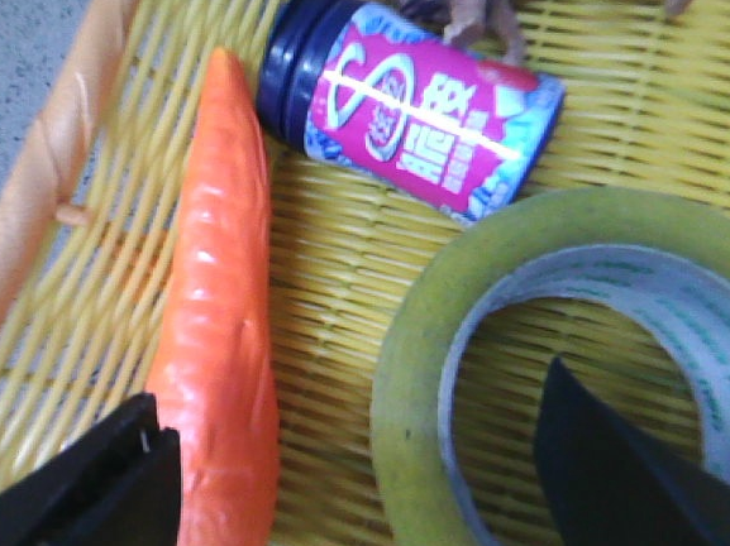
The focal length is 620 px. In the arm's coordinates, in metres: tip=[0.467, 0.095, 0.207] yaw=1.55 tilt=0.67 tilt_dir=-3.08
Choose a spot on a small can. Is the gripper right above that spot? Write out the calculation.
Small can: at (363, 89)
Where the gripper would land: (364, 438)
Gap right in the image ~ 0.003 m
Gap up in the image ~ 0.092 m
Image right, in the arm's axes = (cos(yaw), sin(yaw)) = (cos(1.55), sin(1.55)) = (0.021, 1.000)
Image up, in the arm's axes = (-sin(yaw), cos(yaw)) = (-1.000, 0.021)
Move = gap right * image right + gap up * image up = 0.003 * (0.021, 1.000) + 0.092 * (-1.000, 0.021) = (-0.092, 0.005) m
New position = tip + move = (0.467, 0.095) + (-0.092, 0.005) = (0.375, 0.100) m
Distance to move = sqrt((-0.092)**2 + 0.005**2) = 0.092 m
Lined up (within 0.02 m)? 0.092 >= 0.02, so no
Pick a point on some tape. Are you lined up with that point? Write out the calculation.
Tape: at (658, 258)
Where the gripper would land: (364, 438)
Gap right in the image ~ 0.071 m
Gap up in the image ~ 0.039 m
Image right, in the arm's axes = (cos(yaw), sin(yaw)) = (cos(1.55), sin(1.55)) = (0.021, 1.000)
Image up, in the arm's axes = (-sin(yaw), cos(yaw)) = (-1.000, 0.021)
Move = gap right * image right + gap up * image up = 0.071 * (0.021, 1.000) + 0.039 * (-1.000, 0.021) = (-0.038, 0.072) m
New position = tip + move = (0.467, 0.095) + (-0.038, 0.072) = (0.429, 0.167) m
Distance to move = sqrt((-0.038)**2 + 0.072**2) = 0.081 m
Lined up (within 0.02 m)? 0.081 >= 0.02, so no
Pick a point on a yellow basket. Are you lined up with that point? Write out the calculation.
Yellow basket: at (48, 338)
Where the gripper would land: (364, 438)
Gap right in the image ~ -0.081 m
Gap up in the image ~ 0.026 m
Image right, in the arm's axes = (cos(yaw), sin(yaw)) = (cos(1.55), sin(1.55)) = (0.021, 1.000)
Image up, in the arm's axes = (-sin(yaw), cos(yaw)) = (-1.000, 0.021)
Move = gap right * image right + gap up * image up = -0.081 * (0.021, 1.000) + 0.026 * (-1.000, 0.021) = (-0.028, -0.080) m
New position = tip + move = (0.467, 0.095) + (-0.028, -0.080) = (0.439, 0.015) m
Distance to move = sqrt((-0.028)**2 + (-0.080)**2) = 0.085 m
Lined up (within 0.02 m)? 0.085 >= 0.02, so no
